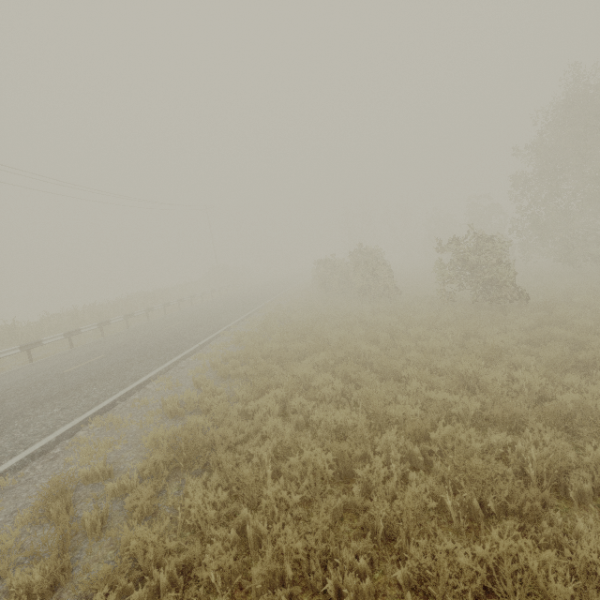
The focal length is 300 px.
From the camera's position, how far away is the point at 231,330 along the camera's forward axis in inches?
603

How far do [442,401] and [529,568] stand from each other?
3.38 metres

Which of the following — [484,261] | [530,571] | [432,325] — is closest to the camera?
[530,571]

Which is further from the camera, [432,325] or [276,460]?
[432,325]

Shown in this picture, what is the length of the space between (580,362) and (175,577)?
8.98 m

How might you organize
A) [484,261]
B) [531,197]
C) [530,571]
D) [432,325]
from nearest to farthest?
[530,571]
[432,325]
[484,261]
[531,197]

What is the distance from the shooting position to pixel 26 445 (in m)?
6.20

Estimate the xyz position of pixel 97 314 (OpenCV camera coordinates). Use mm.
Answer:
(-13258, 954, 19688)

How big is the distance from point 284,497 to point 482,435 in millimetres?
3790

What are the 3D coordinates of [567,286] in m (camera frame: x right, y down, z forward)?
(13.49, -0.68, 15.12)

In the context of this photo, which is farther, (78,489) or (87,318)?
(87,318)

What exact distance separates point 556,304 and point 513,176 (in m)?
12.6

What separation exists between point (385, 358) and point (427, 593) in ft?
16.9

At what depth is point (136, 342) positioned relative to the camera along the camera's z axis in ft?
45.7

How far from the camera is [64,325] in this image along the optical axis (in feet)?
63.6

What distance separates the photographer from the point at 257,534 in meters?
3.56

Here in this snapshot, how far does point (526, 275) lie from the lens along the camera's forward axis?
67.5 ft

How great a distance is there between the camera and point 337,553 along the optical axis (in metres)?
3.29

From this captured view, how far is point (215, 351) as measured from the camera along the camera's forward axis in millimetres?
11539

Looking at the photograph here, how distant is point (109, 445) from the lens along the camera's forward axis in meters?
6.06

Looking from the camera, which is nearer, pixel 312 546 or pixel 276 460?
pixel 312 546
